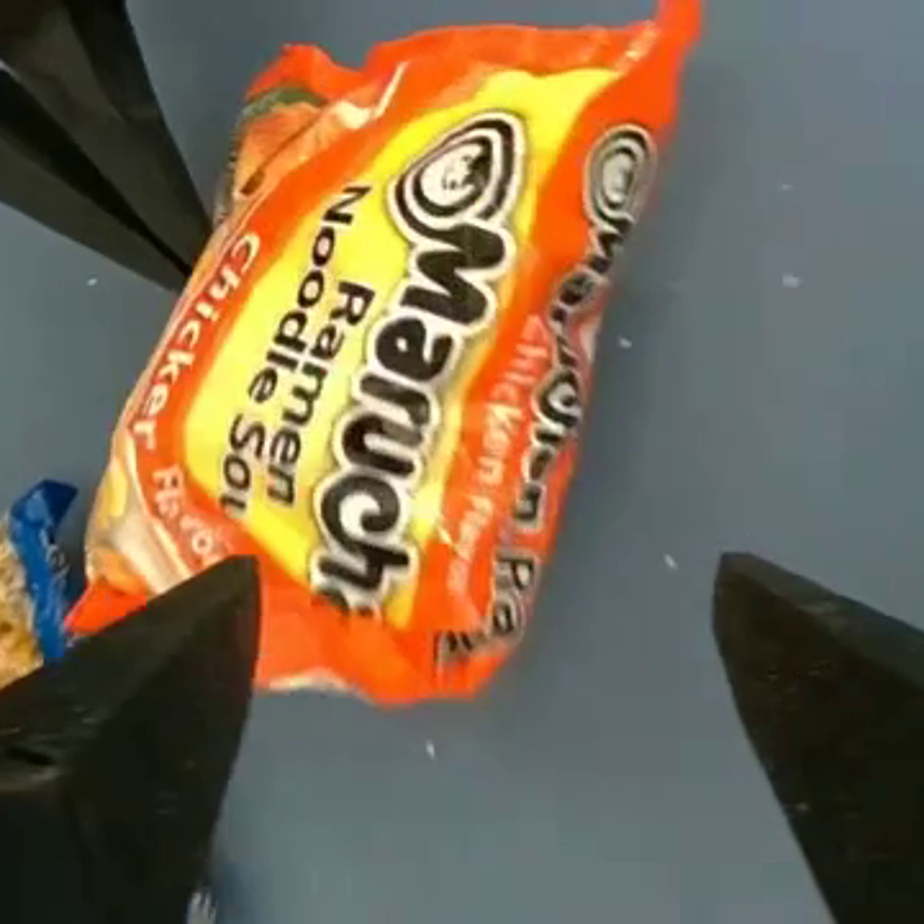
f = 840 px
Distance from the jaw tips to the packet located at x=345, y=445 along the approach axis? No need to be exact.
About 0.02 m along the axis.

The packet located at x=345, y=445 sideways from the fingers: how far? No need to be exact.
Just about 0.02 m to the left.

